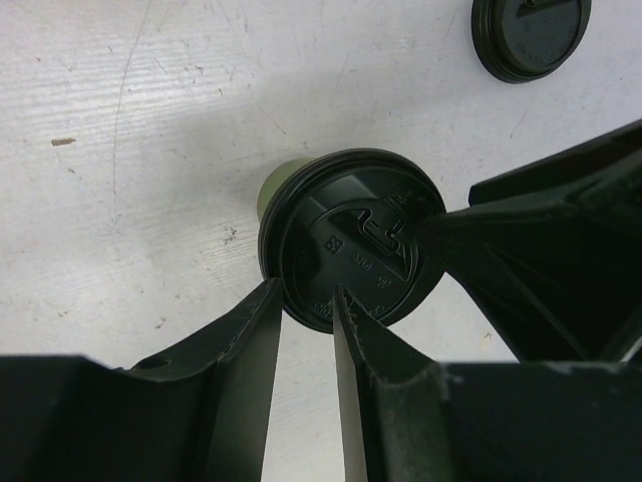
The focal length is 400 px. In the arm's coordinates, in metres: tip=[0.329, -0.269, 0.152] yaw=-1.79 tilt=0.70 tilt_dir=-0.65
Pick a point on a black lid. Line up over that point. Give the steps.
Black lid: at (523, 37)
Going straight down, the gripper lands at: (293, 275)
Gap right in the image: about 0.193 m
Gap up in the image: about 0.127 m
Image right, in the arm's axes = (cos(yaw), sin(yaw)) = (cos(-1.79), sin(-1.79)) = (-0.217, -0.976)
Image up, in the arm's axes = (-sin(yaw), cos(yaw)) = (0.976, -0.217)
Move = gap right * image right + gap up * image up = 0.193 * (-0.217, -0.976) + 0.127 * (0.976, -0.217) = (0.082, -0.216) m
Goal = tip + move = (0.329, -0.269) + (0.082, -0.216) = (0.411, -0.485) m
Distance to move = sqrt(0.082^2 + (-0.216)^2) = 0.231 m
Lined up before moving (within 0.02 m)? 0.231 >= 0.02, so no
